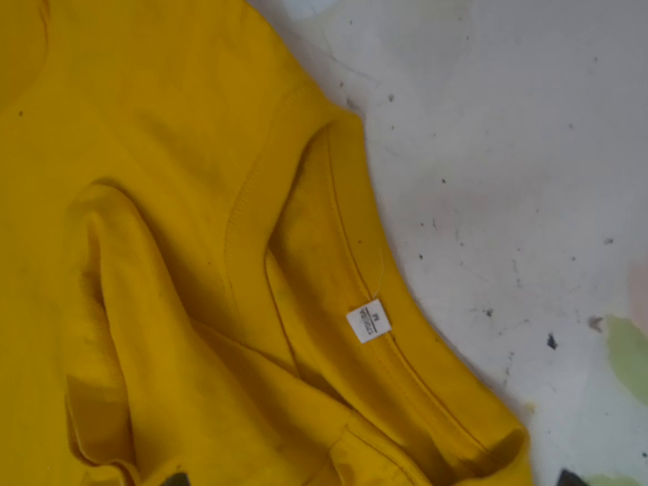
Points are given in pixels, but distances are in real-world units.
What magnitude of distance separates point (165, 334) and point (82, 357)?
0.050 meters

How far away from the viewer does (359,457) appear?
0.517 feet

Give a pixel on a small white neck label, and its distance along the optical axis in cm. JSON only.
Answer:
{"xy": [369, 320], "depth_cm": 15.9}

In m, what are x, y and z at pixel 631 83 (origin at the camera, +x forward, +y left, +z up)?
(0.129, -0.114, 0.055)

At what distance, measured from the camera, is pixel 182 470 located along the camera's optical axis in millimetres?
176

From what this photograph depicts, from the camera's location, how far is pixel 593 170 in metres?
0.133

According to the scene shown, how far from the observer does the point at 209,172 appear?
0.182m

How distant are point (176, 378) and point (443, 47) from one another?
184 millimetres

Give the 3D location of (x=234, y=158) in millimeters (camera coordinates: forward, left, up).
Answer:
(177, 38, 34)

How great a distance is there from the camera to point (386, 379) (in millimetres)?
155

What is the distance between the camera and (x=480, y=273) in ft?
0.478

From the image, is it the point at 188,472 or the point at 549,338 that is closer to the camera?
the point at 549,338

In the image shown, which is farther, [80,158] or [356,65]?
[80,158]

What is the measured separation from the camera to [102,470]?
18.6cm

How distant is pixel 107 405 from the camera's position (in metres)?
0.196

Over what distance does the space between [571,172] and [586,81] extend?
3.2 cm

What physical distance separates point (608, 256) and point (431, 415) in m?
0.091

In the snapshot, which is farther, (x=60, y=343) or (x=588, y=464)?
(x=60, y=343)
